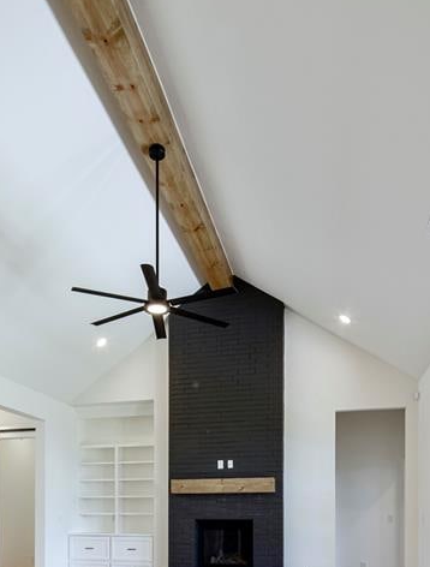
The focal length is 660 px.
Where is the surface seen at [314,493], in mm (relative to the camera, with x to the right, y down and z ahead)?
(1219, 2582, 8071)

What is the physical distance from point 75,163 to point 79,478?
5566 millimetres

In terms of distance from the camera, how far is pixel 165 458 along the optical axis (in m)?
8.64

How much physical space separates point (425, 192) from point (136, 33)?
198 centimetres

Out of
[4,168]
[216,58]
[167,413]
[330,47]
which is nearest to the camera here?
[330,47]

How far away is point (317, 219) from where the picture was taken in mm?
5172

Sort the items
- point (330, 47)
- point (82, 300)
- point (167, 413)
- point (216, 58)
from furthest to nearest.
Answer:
1. point (167, 413)
2. point (82, 300)
3. point (216, 58)
4. point (330, 47)

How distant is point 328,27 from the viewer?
3057 mm

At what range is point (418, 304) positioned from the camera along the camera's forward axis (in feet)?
18.5

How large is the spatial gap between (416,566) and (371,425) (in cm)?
195

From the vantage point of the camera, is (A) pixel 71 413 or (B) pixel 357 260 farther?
(A) pixel 71 413

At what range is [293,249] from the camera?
6.18 metres

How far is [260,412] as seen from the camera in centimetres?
826

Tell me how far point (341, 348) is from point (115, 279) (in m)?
3.01

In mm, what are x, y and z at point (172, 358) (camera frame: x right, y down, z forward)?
(-569, 1003, 8751)

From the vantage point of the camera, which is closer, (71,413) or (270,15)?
(270,15)

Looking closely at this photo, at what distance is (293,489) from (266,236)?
140 inches

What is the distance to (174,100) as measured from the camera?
15.7 ft

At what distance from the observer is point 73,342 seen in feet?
26.5

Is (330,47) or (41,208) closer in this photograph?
(330,47)

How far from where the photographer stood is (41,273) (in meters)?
6.39

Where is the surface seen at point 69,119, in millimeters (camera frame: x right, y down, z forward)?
(-1046, -1171, 4764)

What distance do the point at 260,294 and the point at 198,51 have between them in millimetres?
4981
